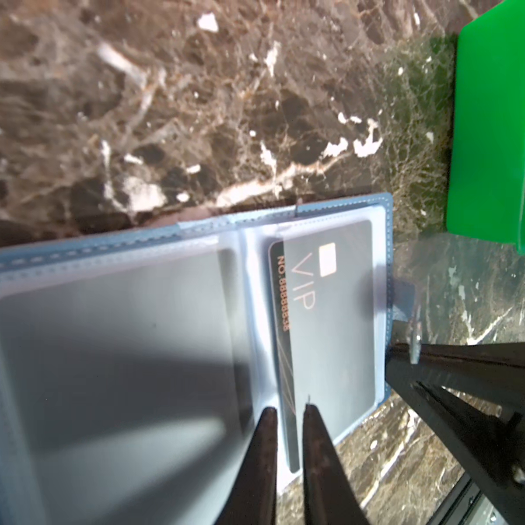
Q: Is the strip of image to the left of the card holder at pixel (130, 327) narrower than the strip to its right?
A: yes
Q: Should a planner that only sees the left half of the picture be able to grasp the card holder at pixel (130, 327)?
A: yes
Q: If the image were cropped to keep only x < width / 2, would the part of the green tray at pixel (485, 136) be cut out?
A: yes
